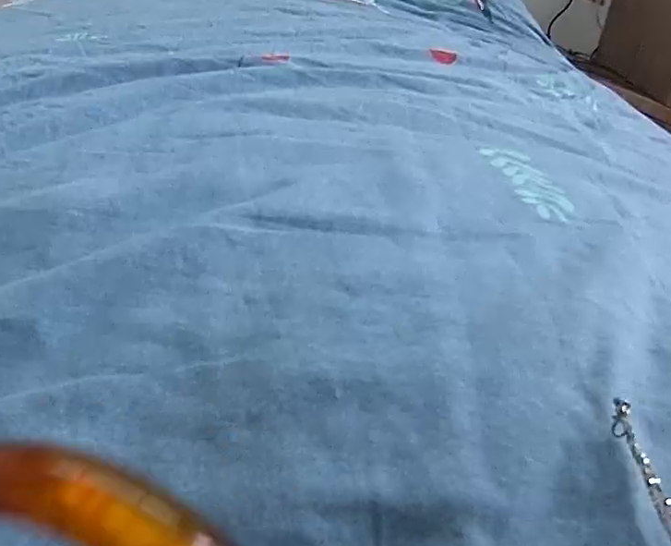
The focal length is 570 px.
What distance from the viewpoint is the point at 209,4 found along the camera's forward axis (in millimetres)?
683

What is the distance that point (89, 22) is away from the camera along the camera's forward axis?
1.837ft

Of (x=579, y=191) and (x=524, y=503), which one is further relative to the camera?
(x=579, y=191)

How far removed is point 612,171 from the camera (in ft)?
1.402

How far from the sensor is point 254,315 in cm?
18.0

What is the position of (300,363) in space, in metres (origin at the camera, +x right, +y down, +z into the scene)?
(-0.010, 0.027, 0.166)

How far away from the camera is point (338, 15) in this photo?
0.719 metres

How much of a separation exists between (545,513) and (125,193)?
7.92 inches

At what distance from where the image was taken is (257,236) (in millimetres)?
217

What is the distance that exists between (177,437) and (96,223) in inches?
4.31

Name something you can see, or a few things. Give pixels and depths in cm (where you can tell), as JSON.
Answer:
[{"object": "amber bangle", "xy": [103, 512]}, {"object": "blue bedspread", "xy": [278, 263], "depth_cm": 20.5}]

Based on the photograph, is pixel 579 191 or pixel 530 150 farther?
pixel 530 150

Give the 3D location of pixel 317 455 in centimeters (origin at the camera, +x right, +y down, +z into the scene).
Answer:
(-0.5, 4.7, 14.2)

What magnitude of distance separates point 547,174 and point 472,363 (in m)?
0.233

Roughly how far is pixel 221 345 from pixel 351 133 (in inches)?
8.09

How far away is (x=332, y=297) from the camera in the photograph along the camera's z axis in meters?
0.195

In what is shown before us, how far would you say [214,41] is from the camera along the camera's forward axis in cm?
50.3

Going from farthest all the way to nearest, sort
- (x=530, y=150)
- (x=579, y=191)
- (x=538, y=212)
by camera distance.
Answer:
(x=530, y=150) → (x=579, y=191) → (x=538, y=212)
